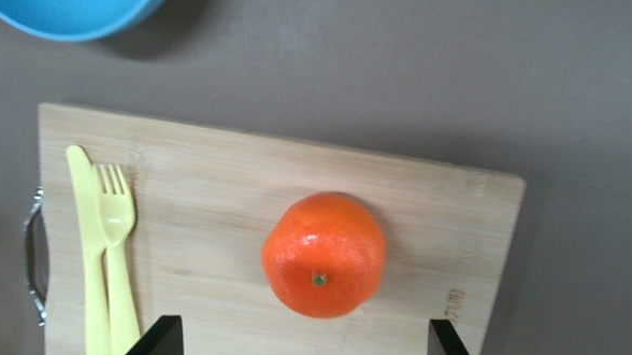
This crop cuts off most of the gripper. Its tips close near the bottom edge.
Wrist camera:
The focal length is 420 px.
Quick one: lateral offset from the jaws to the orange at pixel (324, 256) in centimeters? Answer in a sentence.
My estimate is 0.6 centimeters right.
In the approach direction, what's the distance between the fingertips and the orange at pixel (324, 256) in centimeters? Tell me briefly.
7.2 centimeters.
